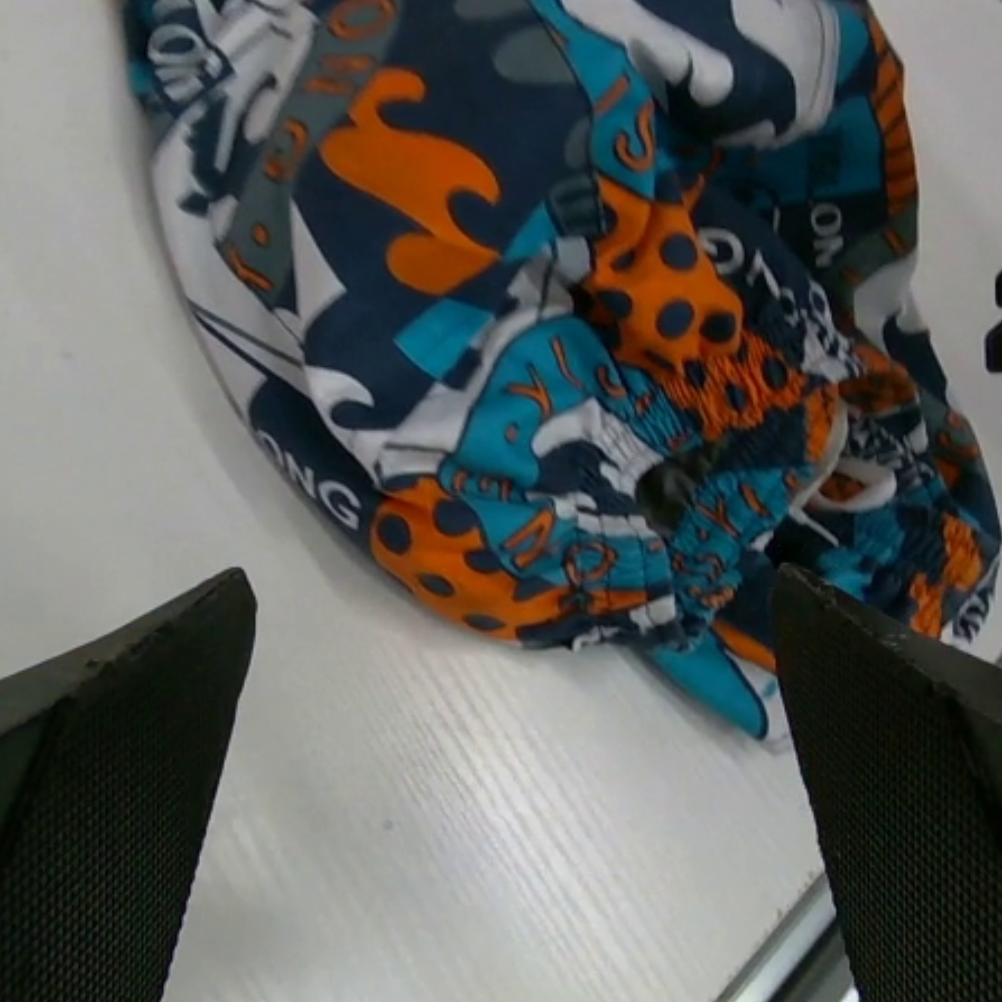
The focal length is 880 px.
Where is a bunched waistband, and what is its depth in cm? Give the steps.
Position in the image: (691, 536)
Edges: (227, 392), (915, 245)
Span in pixels = √((915 - 227)² + (392 - 245)²) = 704 px
Actual span ≈ 23.4 cm
Depth = focal length · actual span / span in pixels = 880 · 23.4 / 704 = 29.2 cm
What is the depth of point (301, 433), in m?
0.251
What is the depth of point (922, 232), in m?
0.462
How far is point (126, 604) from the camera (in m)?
0.233
